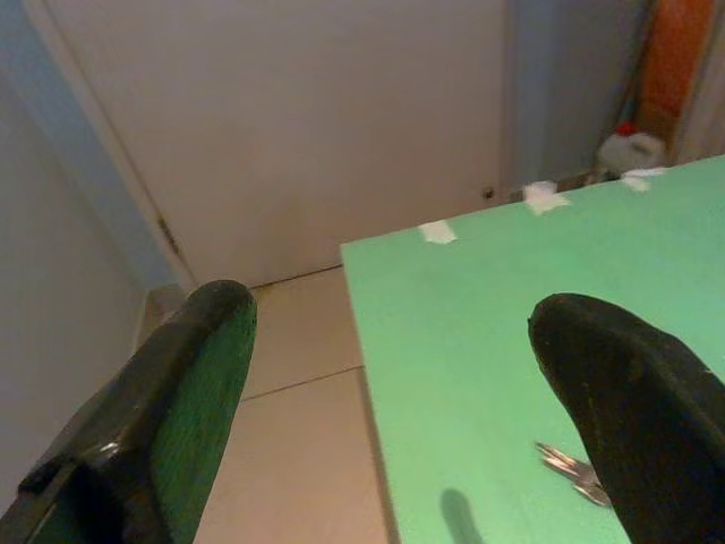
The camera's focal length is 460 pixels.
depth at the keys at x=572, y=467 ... 0.30 meters
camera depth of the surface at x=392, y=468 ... 0.32 meters
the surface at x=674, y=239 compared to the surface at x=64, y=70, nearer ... The surface at x=674, y=239
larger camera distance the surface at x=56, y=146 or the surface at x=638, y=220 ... The surface at x=56, y=146
